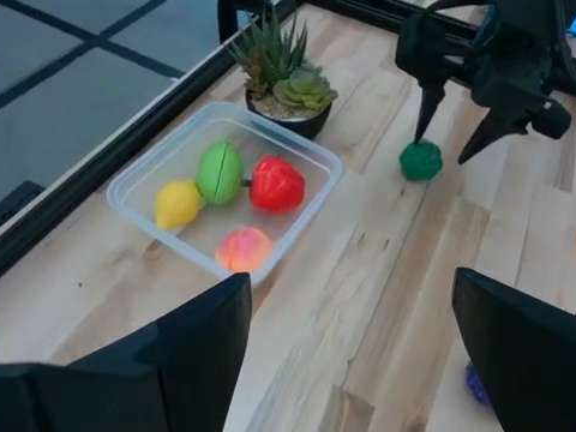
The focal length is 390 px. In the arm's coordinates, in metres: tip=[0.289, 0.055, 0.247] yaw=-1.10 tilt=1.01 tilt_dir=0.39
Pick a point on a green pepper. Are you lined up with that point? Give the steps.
Green pepper: pixel (419, 159)
Going straight down, the gripper lands: below the image
Error right in the image: about 0.139 m
Error up in the image: about 0.284 m
Image right, in the arm's axes = (cos(yaw), sin(yaw)) = (cos(-1.10), sin(-1.10)) = (0.454, -0.891)
Image up, in the arm's axes = (-sin(yaw), cos(yaw)) = (0.891, 0.454)
Move = error right * image right + error up * image up = 0.139 * (0.454, -0.891) + 0.284 * (0.891, 0.454) = (0.316, 0.005) m
Goal = tip + move = (0.289, 0.055) + (0.316, 0.005) = (0.605, 0.060) m
Distance to move = sqrt(0.316^2 + 0.005^2) = 0.316 m
Lined up (within 0.02 m)? 0.316 >= 0.02, so no
